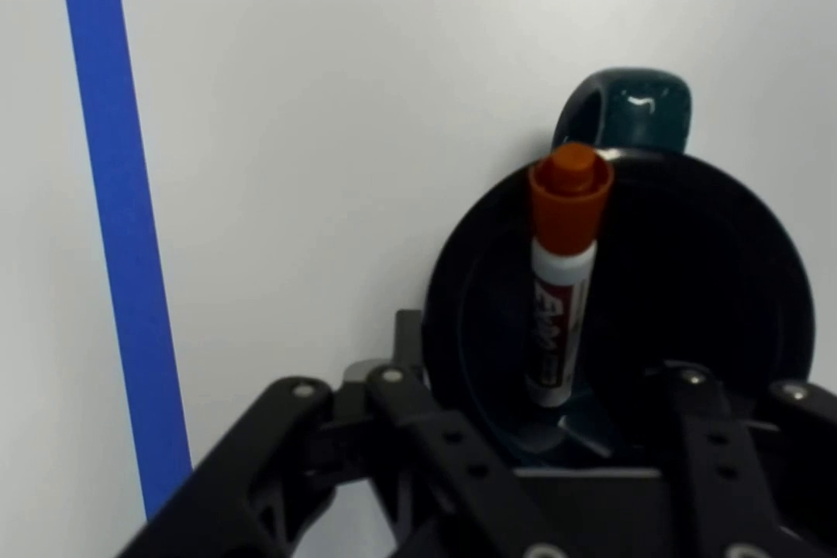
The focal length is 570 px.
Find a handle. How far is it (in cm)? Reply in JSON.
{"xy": [644, 117], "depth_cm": 16.4}
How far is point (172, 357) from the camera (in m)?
0.25
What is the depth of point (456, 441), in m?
0.10
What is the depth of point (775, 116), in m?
0.23
